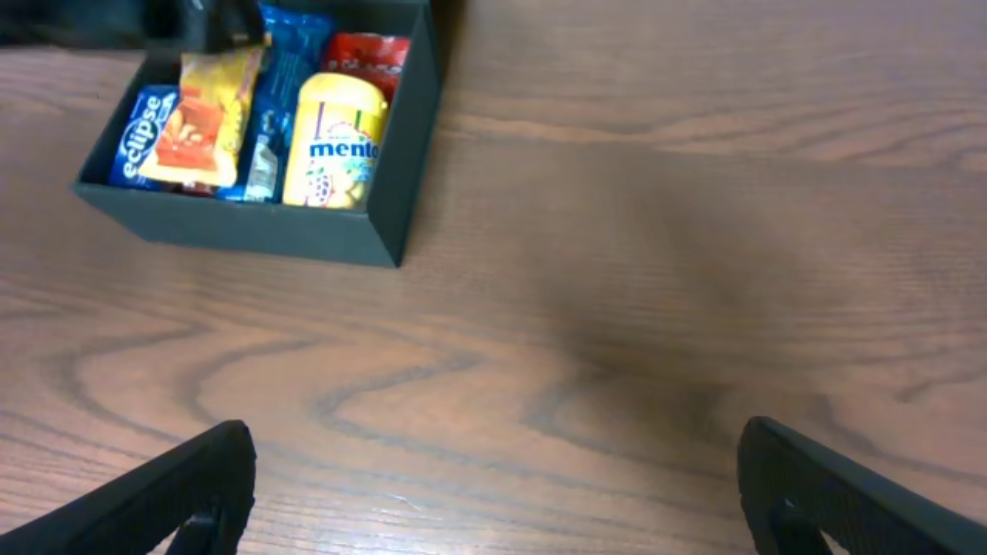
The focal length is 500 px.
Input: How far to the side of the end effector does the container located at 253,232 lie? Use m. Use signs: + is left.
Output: 0.158
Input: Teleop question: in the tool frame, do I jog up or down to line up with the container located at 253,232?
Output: down
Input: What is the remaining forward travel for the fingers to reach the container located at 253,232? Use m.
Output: 0.240
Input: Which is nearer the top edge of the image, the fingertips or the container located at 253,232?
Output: the container located at 253,232
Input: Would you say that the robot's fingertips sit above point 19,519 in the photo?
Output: yes
